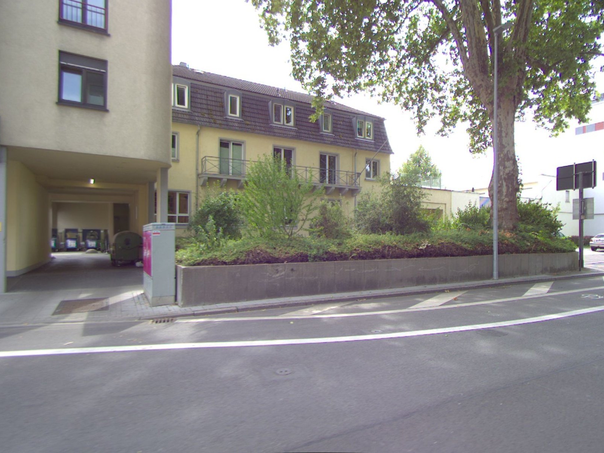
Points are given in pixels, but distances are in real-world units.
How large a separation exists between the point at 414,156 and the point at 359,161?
22.8m

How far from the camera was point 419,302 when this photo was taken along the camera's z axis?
869cm

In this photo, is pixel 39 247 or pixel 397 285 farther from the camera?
pixel 39 247

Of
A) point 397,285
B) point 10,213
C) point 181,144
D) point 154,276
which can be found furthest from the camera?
point 181,144

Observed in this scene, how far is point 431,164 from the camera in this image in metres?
46.2

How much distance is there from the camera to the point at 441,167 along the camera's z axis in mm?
47920

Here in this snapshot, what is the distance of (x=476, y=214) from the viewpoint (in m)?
16.5

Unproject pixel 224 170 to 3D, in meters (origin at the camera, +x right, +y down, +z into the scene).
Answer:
(-4.54, -3.17, 22.25)

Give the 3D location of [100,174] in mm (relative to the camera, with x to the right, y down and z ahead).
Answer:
(-7893, -1957, 15125)

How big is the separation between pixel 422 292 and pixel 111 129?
33.2ft

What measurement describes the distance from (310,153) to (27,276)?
1802 centimetres

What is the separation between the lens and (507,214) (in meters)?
15.8

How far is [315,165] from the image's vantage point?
26237 millimetres

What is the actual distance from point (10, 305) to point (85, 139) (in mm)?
4673

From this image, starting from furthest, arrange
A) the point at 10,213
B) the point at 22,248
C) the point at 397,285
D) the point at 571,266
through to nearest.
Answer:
the point at 571,266, the point at 22,248, the point at 10,213, the point at 397,285

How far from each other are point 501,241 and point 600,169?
1520 inches

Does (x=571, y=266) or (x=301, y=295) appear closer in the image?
(x=301, y=295)

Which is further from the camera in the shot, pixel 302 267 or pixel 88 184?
pixel 88 184

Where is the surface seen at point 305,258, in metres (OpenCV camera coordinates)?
(0.11, 0.83, 10.10)

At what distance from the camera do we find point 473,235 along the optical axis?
44.3 ft

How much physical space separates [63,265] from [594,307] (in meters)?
17.7

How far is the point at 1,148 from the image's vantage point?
10104 millimetres

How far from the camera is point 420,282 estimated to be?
447 inches
